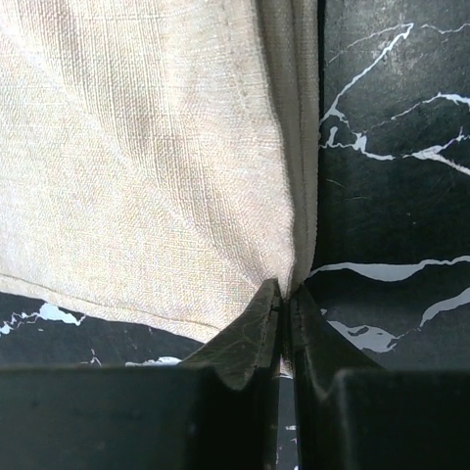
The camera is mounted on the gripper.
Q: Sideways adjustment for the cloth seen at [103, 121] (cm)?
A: 6.2 left
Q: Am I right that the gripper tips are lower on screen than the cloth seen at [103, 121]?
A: yes
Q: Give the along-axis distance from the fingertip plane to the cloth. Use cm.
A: 3.9
